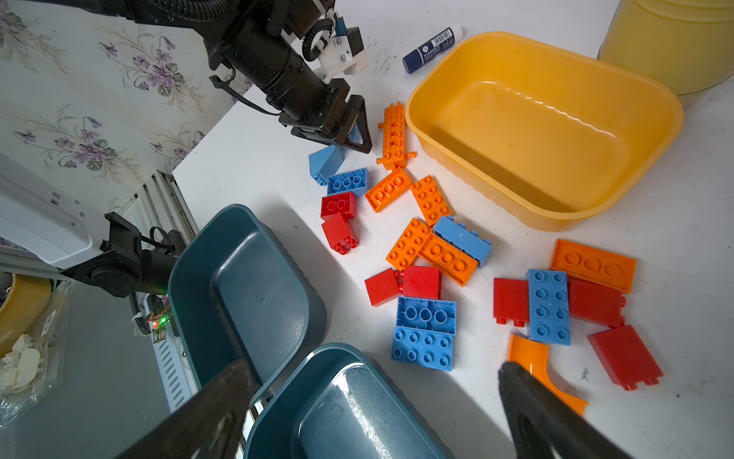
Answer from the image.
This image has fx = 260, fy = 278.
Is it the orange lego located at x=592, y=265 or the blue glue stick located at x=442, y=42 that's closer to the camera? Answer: The orange lego is nearer.
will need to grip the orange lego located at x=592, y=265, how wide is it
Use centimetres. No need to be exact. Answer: Approximately 3 cm.
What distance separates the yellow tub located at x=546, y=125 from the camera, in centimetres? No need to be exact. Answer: 32 cm.
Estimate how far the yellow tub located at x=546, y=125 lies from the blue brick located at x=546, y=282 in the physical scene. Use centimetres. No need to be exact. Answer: Around 19 cm, point to point.
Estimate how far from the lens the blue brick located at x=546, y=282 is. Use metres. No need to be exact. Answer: Roughly 0.25 m from the viewpoint.
